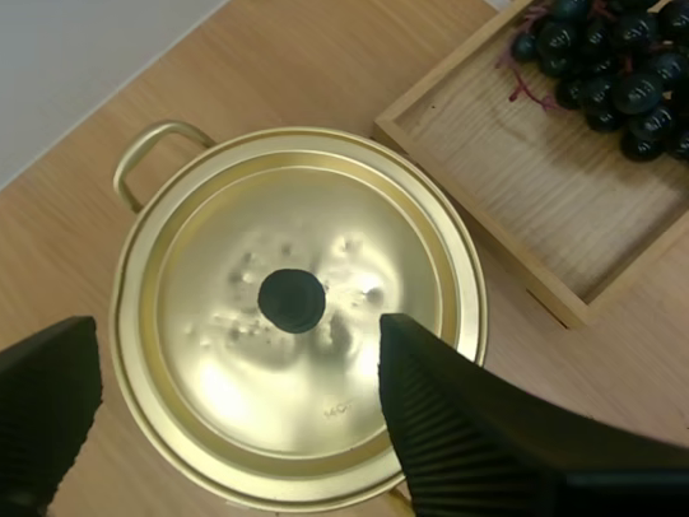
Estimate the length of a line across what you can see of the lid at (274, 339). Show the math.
True size ≈ 17.1 cm
Endpoints: (184, 474), (397, 156)
Size in pixels = √((397 - 184)² + (474 - 156)²) = 383 px
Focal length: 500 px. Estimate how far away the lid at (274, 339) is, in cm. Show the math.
Depth = focal length · true size / size in pixels = 500 · 17.1 / 383 = 22.3 cm
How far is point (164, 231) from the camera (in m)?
0.24
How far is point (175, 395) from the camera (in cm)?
22.4
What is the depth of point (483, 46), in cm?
30.8
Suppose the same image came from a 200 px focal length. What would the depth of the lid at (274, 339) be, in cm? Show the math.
Depth = focal length · true size / size in pixels = 200 · 17.1 / 383 = 8.9 cm
